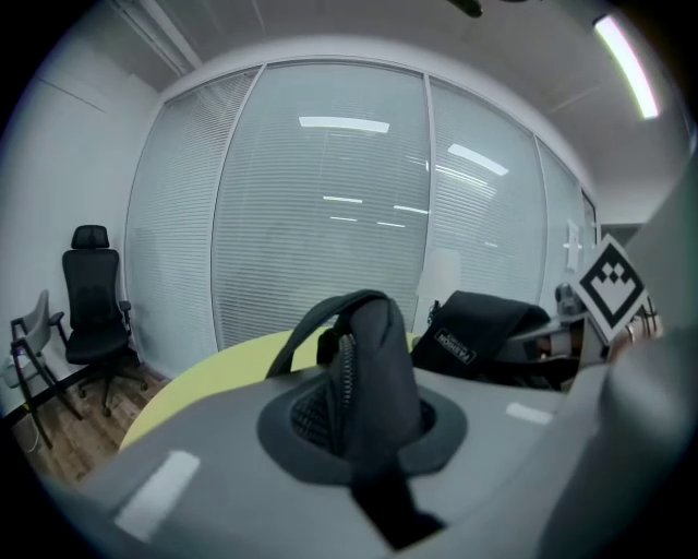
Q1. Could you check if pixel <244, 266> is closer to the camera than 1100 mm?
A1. yes

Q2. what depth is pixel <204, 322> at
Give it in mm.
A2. 760

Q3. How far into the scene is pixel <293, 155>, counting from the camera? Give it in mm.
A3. 679

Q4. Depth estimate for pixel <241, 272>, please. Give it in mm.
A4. 733

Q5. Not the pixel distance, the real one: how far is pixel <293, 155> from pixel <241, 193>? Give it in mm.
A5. 324

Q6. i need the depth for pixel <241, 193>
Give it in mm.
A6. 685

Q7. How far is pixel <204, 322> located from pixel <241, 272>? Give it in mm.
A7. 427

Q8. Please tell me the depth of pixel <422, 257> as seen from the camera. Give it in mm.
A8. 765

